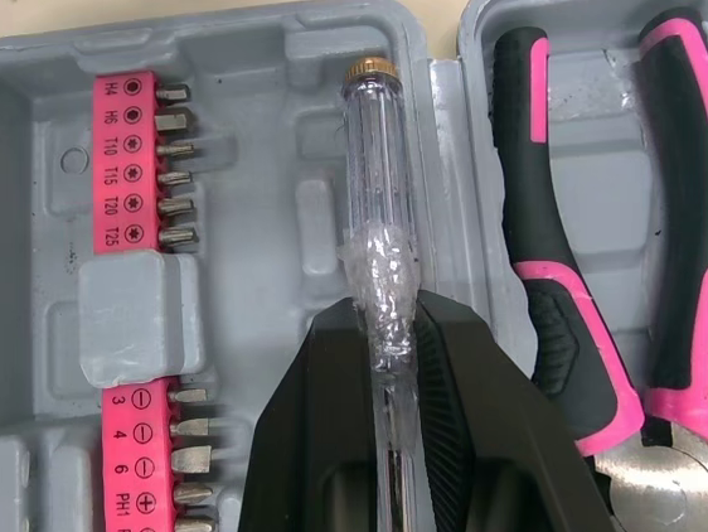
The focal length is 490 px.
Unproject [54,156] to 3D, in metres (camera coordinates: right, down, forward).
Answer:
(-0.085, -0.031, 0.135)

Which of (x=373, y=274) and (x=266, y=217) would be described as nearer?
(x=373, y=274)

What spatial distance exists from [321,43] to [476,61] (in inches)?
1.49

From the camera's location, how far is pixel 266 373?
0.405 ft

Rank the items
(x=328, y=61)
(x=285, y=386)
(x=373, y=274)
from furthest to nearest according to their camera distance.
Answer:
(x=328, y=61) → (x=373, y=274) → (x=285, y=386)

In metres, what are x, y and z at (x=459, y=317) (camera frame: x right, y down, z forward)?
(0.018, 0.009, 0.086)

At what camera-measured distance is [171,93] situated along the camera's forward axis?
12.5 centimetres

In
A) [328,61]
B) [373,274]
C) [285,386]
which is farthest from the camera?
[328,61]

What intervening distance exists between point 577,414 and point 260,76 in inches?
4.52

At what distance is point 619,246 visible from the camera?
12.5 cm

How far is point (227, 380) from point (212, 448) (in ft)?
0.055

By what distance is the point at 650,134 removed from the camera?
128 mm

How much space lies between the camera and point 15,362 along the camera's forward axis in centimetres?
12.1

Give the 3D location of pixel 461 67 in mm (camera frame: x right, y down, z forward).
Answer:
(26, -48, 119)

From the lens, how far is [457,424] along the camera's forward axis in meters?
0.063

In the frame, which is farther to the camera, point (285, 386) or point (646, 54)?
point (646, 54)

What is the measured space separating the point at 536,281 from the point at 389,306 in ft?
0.129

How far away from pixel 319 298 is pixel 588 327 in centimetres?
6.2

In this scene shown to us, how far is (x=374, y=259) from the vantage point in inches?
3.92

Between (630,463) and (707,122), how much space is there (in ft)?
0.255

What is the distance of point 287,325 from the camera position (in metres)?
0.125

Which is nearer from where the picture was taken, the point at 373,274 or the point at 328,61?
the point at 373,274

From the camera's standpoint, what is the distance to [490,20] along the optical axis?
0.122m
